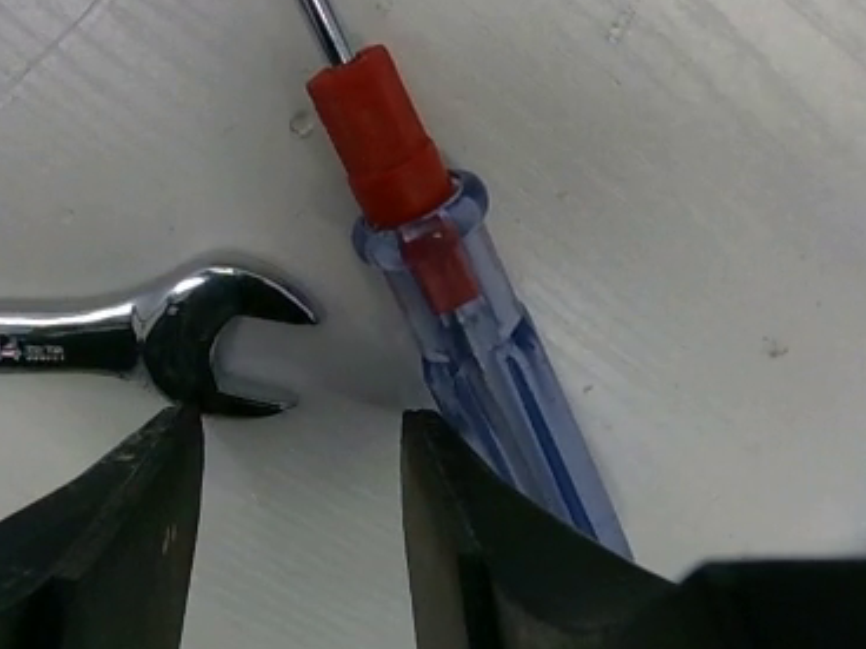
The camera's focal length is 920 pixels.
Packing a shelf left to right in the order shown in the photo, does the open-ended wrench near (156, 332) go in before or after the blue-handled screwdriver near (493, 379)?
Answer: Before
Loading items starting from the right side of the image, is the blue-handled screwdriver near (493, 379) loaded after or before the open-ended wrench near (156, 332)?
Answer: Before
